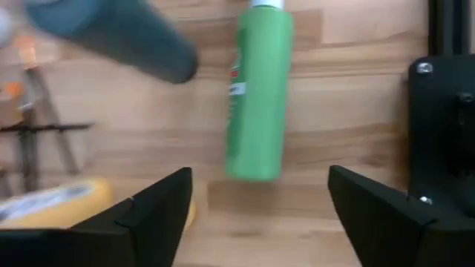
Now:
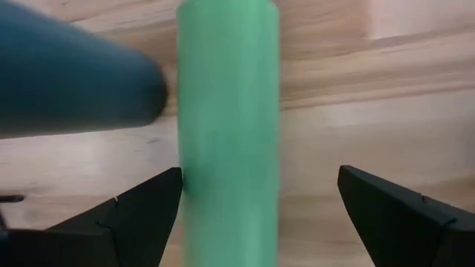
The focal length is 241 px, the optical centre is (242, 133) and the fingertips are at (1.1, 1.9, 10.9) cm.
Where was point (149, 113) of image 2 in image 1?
[187, 73]
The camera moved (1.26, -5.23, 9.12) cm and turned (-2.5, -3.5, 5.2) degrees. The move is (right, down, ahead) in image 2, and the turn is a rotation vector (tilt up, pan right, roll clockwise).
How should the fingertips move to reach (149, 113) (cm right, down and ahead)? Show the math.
Match in image 1: (187, 73)
Lens distortion: small
Corrected for the turn = (187, 73) rotated by (2.5, 3.5, -5.2) degrees = (196, 67)
Shift in x = 196 - 149 = 47 px
Pixels from centre = 196 - 242 = -46 px
Depth = (focal length * move right - pixels from centre * move ahead) / shift = (241 * 1.26 - (-46) * 9.12) / 47 = (303.66 - (-419.52)) / 47 = 723.18 / 47 = 15.4 cm
Right of the camera = (x - centre x) * depth / focal length = (149 - 242) * 15.4 / 241 = -5.9 cm
Down from the camera = (y - centre y) * depth / focal length = (113 - 133) * 15.4 / 241 = -1.3 cm
From the fingertips = (right, down, depth) - fingertips = (-5.9, -1.3, 15.4) - (1.1, 1.9, 10.9) = (-7.0, -3.2, 4.5) cm
Between the fingers? no
